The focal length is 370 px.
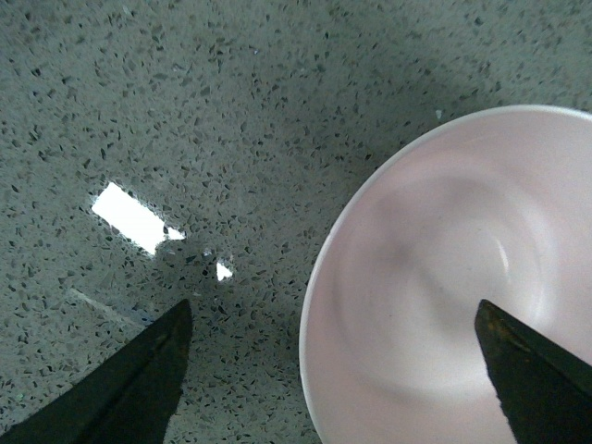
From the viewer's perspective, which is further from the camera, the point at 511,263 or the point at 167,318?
the point at 511,263

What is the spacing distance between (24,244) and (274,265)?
0.09 metres

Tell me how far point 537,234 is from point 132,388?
14.0cm

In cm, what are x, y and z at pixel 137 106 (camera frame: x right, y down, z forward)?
(-5.4, -4.0, 12.4)

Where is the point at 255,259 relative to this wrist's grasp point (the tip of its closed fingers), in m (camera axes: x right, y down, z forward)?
(-0.022, -0.011, 0.032)

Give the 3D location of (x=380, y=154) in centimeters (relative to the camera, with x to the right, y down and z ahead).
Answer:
(3.0, -2.6, 13.3)

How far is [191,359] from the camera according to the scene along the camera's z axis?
0.439 feet

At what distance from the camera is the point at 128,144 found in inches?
4.91

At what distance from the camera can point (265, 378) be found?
0.449ft

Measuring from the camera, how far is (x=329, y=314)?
0.13 metres

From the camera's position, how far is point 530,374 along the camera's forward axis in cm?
7.8

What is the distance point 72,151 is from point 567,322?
187 millimetres

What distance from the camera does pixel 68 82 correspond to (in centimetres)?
12.1

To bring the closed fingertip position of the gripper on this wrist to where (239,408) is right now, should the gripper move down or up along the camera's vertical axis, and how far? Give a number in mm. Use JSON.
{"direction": "down", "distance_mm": 46}

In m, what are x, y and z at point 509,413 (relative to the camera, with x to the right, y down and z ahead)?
(0.050, 0.044, 0.086)

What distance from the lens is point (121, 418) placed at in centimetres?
7.1

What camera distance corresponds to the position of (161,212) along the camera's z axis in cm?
12.8

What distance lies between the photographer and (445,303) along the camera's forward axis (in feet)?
0.46

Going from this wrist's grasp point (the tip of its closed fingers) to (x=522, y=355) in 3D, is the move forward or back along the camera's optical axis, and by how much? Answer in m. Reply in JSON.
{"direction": "back", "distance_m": 0.021}

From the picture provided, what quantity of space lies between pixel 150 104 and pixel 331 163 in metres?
0.07

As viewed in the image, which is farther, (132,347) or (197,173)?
(197,173)

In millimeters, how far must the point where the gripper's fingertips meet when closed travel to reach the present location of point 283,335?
42

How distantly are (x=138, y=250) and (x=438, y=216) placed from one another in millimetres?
109

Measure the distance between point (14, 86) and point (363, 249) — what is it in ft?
0.43
